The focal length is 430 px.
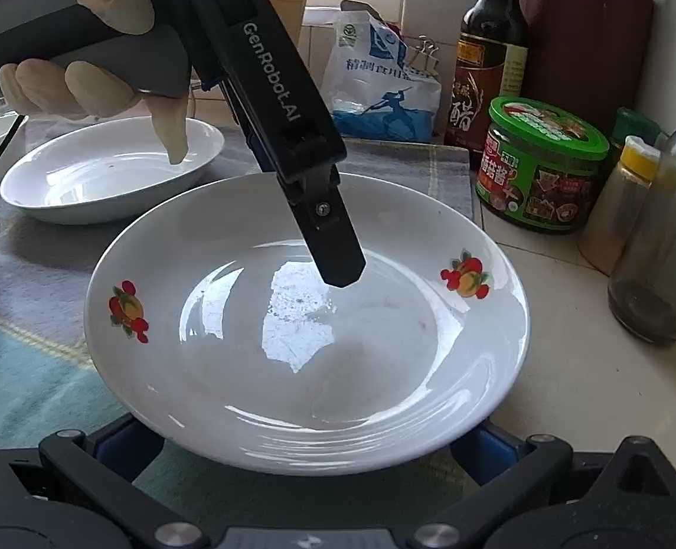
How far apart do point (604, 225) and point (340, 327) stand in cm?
22.2

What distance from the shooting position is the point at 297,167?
0.121m

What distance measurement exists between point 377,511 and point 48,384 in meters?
0.153

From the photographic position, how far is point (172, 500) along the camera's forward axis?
13.2cm

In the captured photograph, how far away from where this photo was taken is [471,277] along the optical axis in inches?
7.25

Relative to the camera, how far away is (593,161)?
0.924ft

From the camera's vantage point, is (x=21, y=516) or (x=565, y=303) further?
(x=565, y=303)

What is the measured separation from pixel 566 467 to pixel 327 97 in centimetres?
44.1

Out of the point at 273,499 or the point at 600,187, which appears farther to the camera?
the point at 600,187

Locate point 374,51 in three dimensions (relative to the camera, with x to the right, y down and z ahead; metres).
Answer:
(0.041, -0.236, 0.420)

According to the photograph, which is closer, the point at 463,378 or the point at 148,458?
the point at 148,458

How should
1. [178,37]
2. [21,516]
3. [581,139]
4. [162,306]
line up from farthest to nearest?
[581,139] > [162,306] > [178,37] > [21,516]

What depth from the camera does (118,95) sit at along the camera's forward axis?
139 millimetres

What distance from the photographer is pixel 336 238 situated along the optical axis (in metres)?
0.148

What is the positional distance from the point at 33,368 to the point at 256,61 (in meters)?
0.172

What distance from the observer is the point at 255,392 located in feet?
0.516

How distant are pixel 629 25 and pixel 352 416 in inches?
15.88

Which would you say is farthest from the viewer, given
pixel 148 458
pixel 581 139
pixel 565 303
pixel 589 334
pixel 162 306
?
pixel 581 139

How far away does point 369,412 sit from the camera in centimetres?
15.1

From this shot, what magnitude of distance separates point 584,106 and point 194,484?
1.383ft

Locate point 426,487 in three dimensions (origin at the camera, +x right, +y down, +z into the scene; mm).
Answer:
(34, 78, 146)

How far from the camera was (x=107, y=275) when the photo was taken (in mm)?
157

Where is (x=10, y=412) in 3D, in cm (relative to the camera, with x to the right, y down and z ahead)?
(-14.5, 5.9, 14.8)
